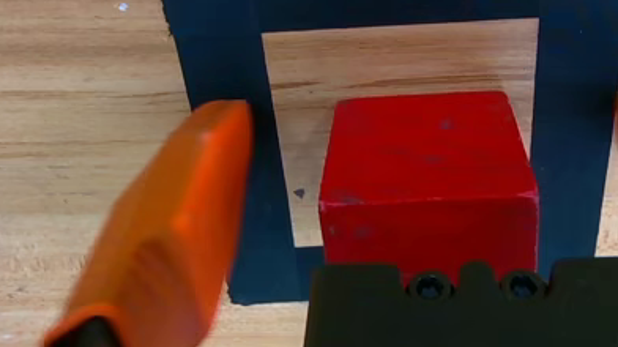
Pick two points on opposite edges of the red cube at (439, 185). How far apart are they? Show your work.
Physical size ~ 3.9 cm
Opposite edges: (322, 185), (535, 185)
Size in the image = 535 - 322 = 213 px
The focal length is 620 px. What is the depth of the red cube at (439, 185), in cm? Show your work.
Depth = focal length * physical size / size in the image = 620 * 3.9 / 213 = 11.4 cm
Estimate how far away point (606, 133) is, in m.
0.152
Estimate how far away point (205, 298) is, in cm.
10.7
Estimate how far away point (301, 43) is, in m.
0.141
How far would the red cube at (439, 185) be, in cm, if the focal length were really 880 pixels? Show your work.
Depth = focal length * physical size / size in the image = 880 * 3.9 / 213 = 16.1 cm
